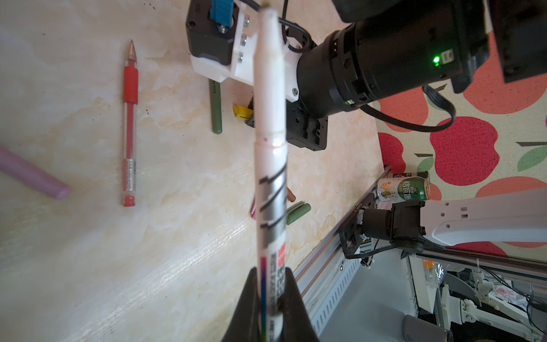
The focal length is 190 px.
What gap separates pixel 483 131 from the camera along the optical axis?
19.68 inches

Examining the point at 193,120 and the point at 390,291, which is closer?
the point at 193,120

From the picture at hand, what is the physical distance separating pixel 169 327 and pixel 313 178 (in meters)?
0.276

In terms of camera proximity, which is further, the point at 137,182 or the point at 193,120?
the point at 193,120

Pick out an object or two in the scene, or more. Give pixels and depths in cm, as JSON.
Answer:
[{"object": "red pen", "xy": [130, 124], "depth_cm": 16.8}]

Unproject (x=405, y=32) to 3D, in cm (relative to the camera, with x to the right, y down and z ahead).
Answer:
(8.0, -7.4, 11.2)

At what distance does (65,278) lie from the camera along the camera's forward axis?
0.139 metres

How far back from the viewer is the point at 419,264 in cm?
71.4

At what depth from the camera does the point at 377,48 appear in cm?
12.3

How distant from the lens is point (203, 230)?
0.688 ft

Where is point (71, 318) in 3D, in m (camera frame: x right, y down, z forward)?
(-0.144, 0.103, 0.139)

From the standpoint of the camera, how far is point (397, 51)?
0.118 m

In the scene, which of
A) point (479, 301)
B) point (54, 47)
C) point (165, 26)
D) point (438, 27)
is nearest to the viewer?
point (438, 27)

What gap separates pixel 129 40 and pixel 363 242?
534 millimetres

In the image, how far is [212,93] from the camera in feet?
0.726

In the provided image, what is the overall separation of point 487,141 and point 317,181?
0.507 m

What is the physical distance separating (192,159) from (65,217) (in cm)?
10.3

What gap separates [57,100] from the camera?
0.469 feet
